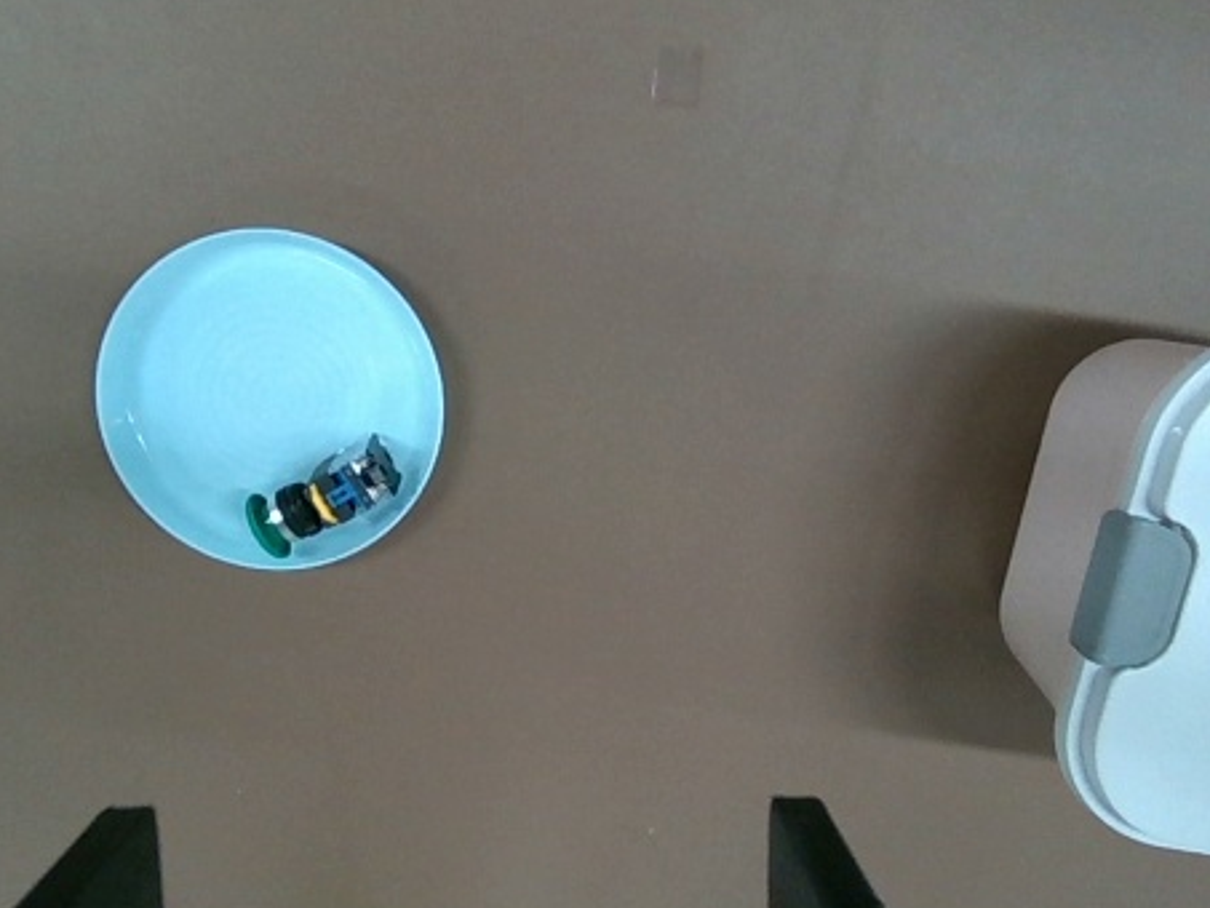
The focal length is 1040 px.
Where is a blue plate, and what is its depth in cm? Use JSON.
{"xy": [257, 351], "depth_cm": 55.9}
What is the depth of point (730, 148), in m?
0.532
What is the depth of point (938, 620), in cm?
59.1
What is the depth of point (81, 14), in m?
0.521
